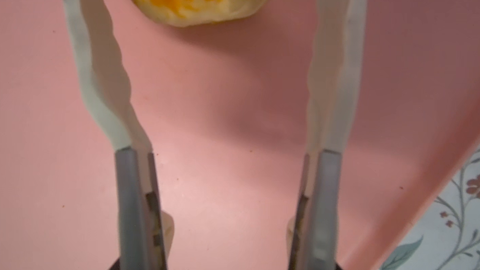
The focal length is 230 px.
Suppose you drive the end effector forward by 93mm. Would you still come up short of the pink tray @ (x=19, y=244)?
No.

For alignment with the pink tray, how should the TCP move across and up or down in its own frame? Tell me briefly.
Translate 153mm to the left and 71mm down.

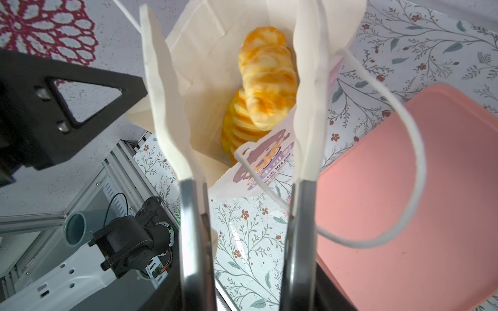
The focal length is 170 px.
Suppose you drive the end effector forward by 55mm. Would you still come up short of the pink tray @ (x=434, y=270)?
Yes.

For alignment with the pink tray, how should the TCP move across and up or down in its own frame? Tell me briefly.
Translate 304mm to the right and 199mm down.

